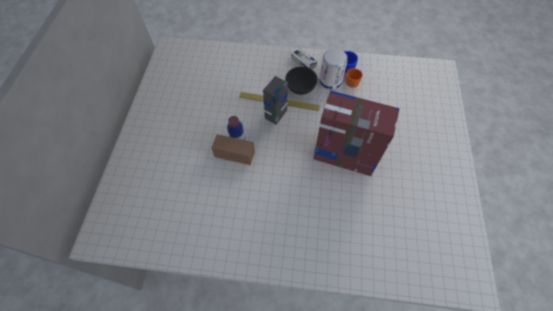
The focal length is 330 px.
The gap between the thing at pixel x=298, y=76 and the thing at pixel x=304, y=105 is 0.022 m.
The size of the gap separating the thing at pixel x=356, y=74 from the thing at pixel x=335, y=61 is 0.010 m.
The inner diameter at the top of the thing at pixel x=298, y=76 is 0.096 m.
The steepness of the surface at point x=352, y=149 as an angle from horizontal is 90 degrees.
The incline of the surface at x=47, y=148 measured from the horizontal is 90 degrees.
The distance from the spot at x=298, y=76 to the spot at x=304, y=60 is 0.061 m.
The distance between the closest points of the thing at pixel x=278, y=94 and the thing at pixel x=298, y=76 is 0.054 m.
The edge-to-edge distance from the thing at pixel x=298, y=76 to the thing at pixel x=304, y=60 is 0.020 m.
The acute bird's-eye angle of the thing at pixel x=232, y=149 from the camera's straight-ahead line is 75 degrees.
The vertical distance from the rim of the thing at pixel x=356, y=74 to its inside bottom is 0.034 m.
